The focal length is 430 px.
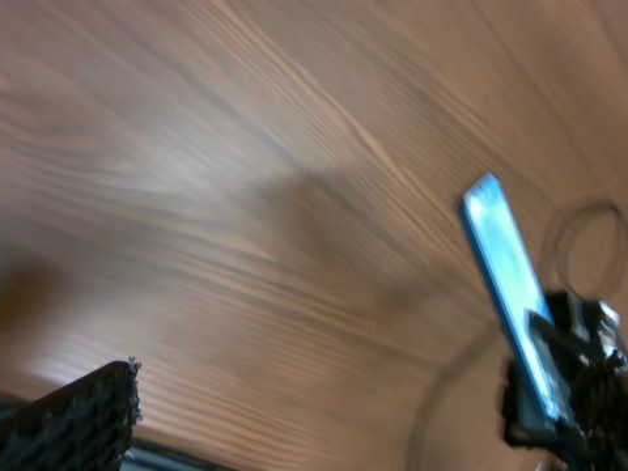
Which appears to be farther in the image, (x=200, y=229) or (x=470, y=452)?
(x=470, y=452)

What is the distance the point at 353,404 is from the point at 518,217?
332mm

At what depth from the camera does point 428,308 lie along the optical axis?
0.521 m

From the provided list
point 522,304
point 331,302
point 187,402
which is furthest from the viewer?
point 331,302

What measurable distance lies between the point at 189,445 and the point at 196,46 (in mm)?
371

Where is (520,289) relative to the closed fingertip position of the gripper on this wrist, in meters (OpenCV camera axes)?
(0.130, 0.002, 0.175)

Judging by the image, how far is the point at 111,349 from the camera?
38.1cm

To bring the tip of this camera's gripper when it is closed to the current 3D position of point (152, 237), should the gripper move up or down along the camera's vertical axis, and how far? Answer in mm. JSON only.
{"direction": "up", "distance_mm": 32}

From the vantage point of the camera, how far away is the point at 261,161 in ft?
1.337

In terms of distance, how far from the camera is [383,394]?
513 millimetres

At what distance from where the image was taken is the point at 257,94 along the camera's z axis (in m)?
0.396

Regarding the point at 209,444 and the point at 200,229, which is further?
the point at 209,444

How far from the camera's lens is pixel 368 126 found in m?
0.448

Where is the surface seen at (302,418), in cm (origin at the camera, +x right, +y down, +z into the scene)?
(-1.2, 20.2, 47.0)

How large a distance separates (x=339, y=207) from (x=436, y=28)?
0.231 m

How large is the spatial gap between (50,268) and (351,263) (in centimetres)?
27.5

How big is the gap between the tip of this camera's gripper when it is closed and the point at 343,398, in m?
0.423

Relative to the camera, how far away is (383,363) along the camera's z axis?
50.5 centimetres

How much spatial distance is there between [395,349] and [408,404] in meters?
0.083

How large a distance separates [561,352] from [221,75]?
13.66 inches

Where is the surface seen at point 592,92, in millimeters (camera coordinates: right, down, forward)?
(409, -211, 592)

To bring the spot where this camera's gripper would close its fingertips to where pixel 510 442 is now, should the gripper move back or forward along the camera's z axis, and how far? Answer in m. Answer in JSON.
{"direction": "forward", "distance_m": 0.213}

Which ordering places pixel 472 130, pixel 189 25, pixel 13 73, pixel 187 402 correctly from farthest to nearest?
pixel 472 130, pixel 187 402, pixel 189 25, pixel 13 73

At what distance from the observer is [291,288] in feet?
1.446

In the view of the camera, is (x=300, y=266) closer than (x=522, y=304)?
No

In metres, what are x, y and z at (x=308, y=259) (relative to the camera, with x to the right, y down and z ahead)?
(-0.005, 0.025, 0.443)

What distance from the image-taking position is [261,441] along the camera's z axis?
453 mm
